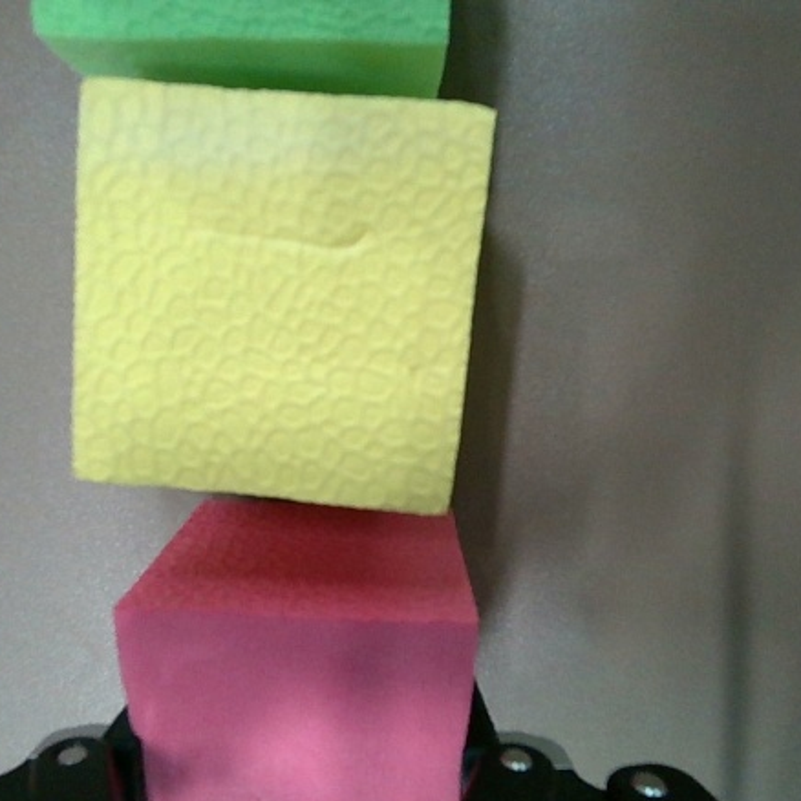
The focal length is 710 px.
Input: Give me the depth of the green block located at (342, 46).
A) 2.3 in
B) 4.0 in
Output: B
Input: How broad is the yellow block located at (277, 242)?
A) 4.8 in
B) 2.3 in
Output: B
